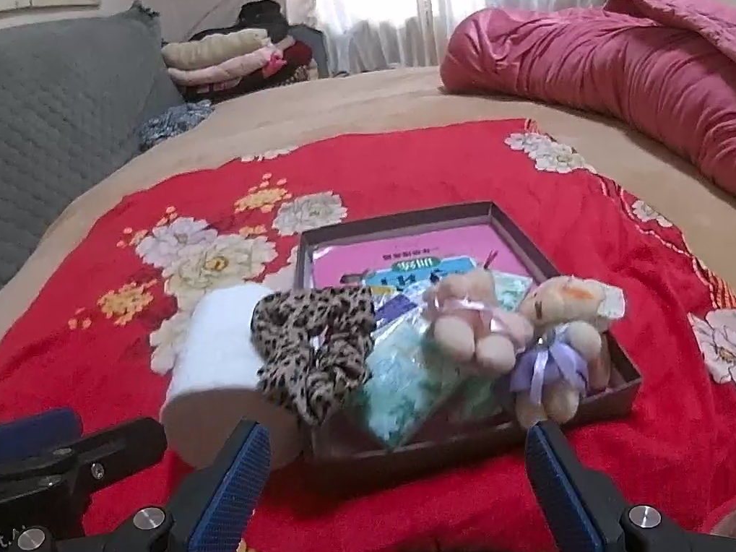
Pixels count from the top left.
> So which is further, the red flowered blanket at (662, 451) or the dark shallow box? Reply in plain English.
The dark shallow box is farther.
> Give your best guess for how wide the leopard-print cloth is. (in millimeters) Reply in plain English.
It measures about 67 mm.
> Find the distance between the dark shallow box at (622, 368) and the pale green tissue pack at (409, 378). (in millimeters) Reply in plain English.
Roughly 156 mm.
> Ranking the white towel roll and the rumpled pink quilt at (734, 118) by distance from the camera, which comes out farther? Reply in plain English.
The rumpled pink quilt is deeper.
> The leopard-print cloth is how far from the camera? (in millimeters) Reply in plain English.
It's roughly 266 mm from the lens.
